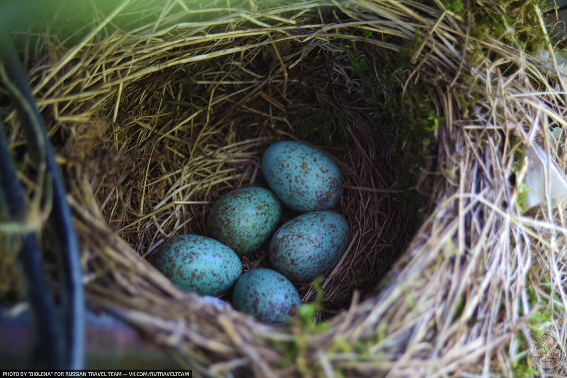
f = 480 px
### Can the hand, opened 1.3 inches, get around the speckled egg located at (x=198, y=264)?
Yep

### Quick question, how long is the speckled egg located at (x=198, y=264)?
Approximately 1.1 inches

### depth from camera for the speckled egg located at (x=198, y=264)
Approximately 6.1 inches

